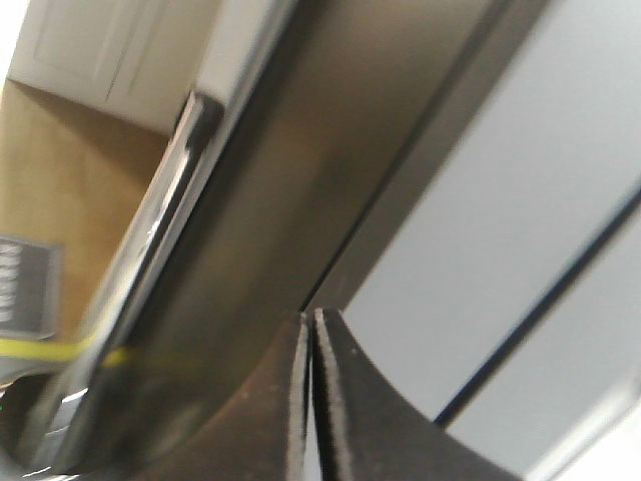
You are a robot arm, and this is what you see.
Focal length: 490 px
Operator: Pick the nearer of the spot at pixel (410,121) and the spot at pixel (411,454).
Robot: The spot at pixel (411,454)
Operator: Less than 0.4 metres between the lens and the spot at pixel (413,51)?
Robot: Yes
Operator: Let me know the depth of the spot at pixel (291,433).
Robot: 0.069 metres
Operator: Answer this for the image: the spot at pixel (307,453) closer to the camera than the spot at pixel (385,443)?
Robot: No
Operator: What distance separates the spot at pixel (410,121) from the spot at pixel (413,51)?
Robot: 0.036 metres
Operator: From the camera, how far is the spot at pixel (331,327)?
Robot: 0.110 metres
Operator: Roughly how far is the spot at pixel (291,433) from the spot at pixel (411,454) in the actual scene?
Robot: 0.016 metres
